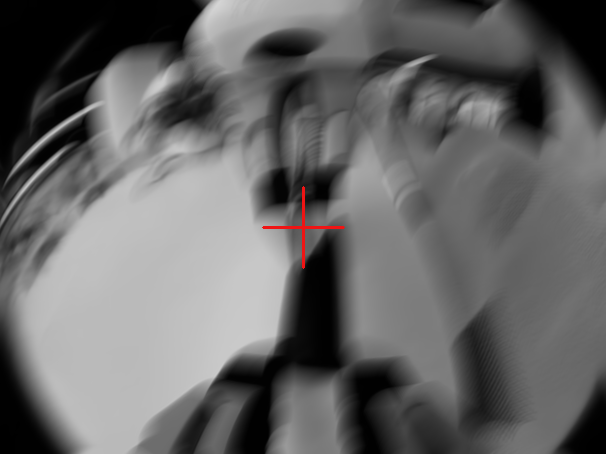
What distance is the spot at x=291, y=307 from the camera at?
0.139m.

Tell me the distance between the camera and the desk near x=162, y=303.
0.151m.

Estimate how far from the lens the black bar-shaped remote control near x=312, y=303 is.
0.135m.

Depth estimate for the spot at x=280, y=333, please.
0.133m.

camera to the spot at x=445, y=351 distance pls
0.106m.

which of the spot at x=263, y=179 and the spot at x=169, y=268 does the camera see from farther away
The spot at x=169, y=268.

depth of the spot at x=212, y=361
0.115m.

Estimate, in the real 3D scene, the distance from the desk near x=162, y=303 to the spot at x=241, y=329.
0.096m.

